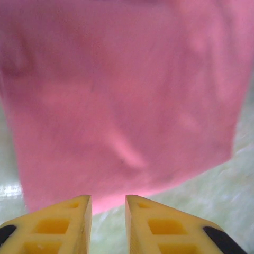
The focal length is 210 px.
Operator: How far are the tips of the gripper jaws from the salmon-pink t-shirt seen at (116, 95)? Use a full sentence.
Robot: The salmon-pink t-shirt seen at (116, 95) lies roughly 12.4 centimetres from the fingertips.
